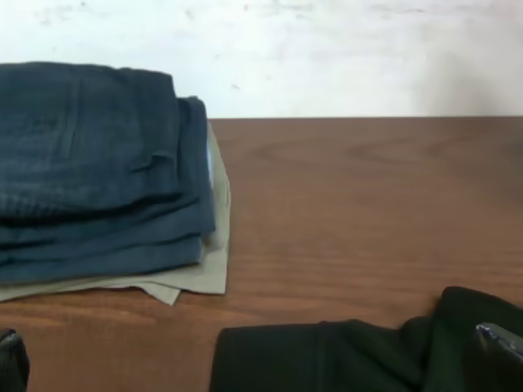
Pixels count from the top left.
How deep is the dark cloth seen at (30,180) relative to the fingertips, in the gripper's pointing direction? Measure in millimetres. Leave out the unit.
227
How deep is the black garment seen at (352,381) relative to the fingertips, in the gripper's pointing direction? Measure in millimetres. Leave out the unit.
125
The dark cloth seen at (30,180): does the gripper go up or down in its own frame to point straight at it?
down
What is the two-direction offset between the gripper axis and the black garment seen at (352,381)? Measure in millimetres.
right by 63, then down by 153
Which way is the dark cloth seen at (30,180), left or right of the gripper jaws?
left
